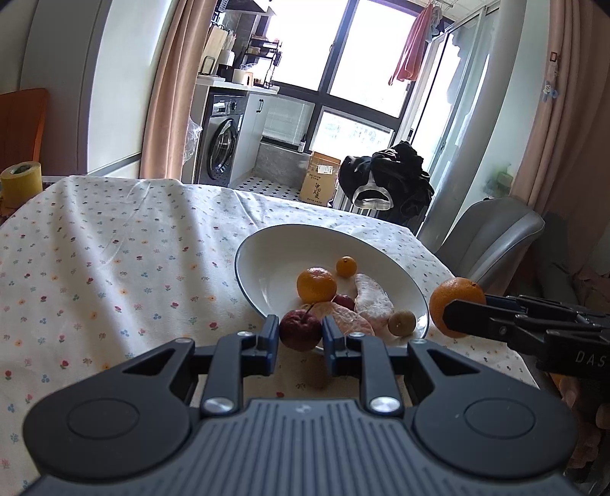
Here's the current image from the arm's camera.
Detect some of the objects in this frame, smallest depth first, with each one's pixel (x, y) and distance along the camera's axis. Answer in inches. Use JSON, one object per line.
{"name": "white plate", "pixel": [268, 263], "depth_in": 11.9}
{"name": "gray chair", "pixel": [489, 239], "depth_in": 38.6}
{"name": "black clothing pile", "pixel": [397, 169], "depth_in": 45.5}
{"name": "washing machine", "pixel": [224, 113], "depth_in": 62.1}
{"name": "pink towel", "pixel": [408, 67], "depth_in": 63.1}
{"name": "cardboard box", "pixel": [318, 187], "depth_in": 96.1}

